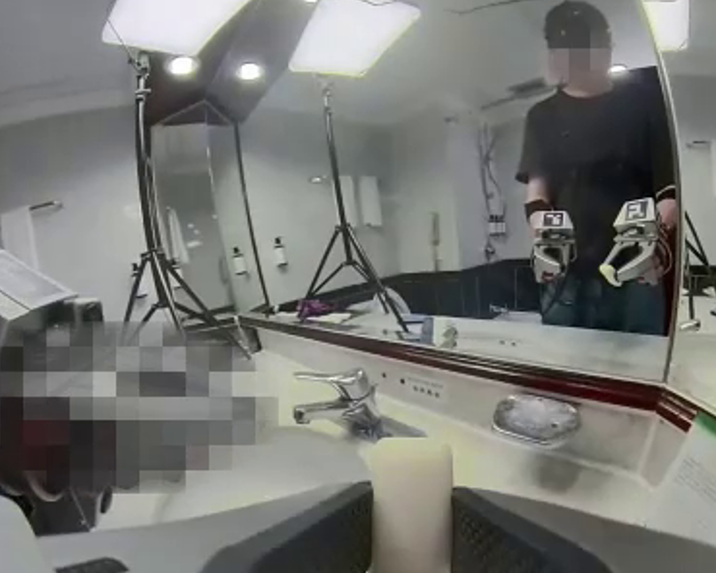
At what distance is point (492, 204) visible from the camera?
226.0 cm

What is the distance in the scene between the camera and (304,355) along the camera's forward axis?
0.86 m

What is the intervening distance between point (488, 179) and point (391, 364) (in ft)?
7.33

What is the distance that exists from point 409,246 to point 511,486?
2.10 metres

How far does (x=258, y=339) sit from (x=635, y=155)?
4.665ft

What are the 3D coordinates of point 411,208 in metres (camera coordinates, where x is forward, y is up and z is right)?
(2.207, 0.608, 0.393)

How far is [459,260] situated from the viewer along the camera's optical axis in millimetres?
2025

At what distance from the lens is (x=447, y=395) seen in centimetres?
45.1

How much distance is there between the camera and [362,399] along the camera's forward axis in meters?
0.48

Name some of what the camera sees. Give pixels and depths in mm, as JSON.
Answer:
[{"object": "soap dish", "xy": [535, 417], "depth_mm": 291}]

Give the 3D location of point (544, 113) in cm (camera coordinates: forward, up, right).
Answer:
(74.5, 56.9, 54.8)

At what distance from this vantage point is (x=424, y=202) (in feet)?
6.97

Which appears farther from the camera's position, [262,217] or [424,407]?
[262,217]

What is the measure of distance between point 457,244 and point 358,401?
1.77m

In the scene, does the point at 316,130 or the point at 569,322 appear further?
the point at 316,130

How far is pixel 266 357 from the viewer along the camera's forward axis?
105.9cm

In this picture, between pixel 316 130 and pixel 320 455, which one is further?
pixel 316 130

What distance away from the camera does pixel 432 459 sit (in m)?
0.09
